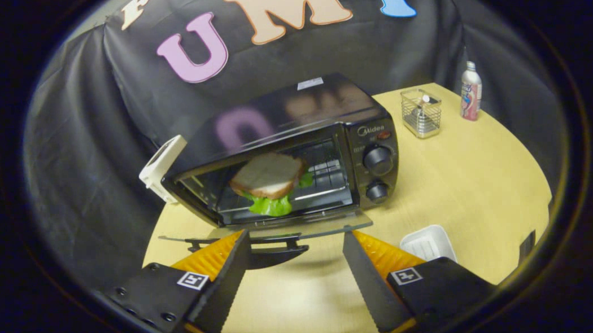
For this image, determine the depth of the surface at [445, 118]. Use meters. 0.385 m
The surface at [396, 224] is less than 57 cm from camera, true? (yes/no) yes
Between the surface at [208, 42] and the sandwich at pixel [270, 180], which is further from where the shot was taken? the surface at [208, 42]
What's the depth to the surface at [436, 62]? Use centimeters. 46.4 cm
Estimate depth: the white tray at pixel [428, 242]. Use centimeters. 19.1 cm
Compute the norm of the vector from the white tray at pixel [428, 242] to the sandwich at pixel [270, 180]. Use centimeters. 26.1 cm
